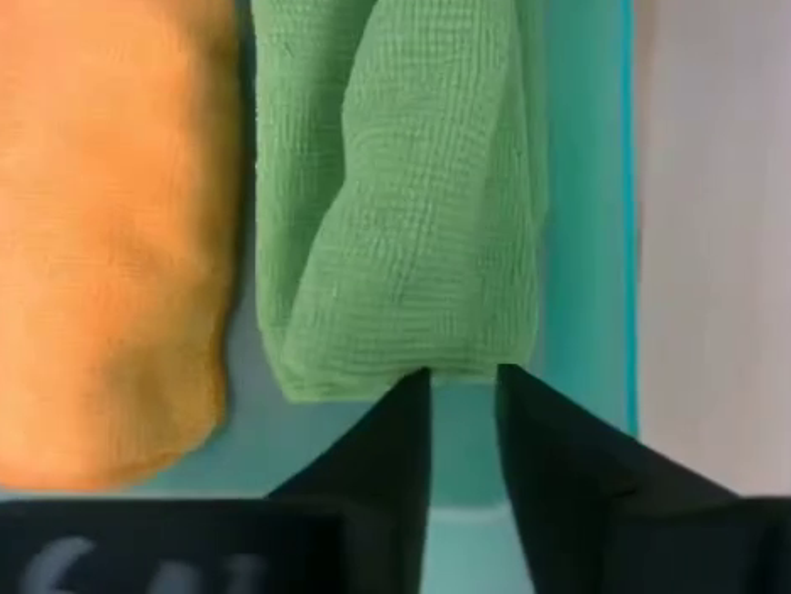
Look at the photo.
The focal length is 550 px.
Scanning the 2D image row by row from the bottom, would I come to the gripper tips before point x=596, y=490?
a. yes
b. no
b.
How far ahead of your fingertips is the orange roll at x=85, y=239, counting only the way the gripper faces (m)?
0.022 metres
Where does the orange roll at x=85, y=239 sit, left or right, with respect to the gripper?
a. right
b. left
b.
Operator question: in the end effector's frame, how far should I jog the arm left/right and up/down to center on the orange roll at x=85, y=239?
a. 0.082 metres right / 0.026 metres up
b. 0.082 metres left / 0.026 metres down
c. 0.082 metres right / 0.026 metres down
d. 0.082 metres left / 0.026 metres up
d.
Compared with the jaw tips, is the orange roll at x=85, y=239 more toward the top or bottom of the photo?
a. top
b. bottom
a.
